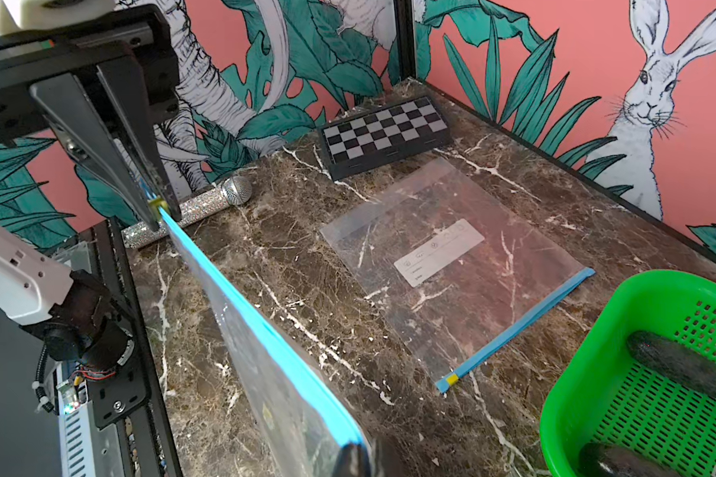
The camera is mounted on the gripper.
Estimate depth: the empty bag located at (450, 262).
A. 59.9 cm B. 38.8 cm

A

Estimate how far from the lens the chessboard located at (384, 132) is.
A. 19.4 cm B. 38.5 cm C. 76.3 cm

C

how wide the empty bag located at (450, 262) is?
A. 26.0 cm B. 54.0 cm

A

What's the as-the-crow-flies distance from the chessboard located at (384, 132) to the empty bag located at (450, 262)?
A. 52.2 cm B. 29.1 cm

B

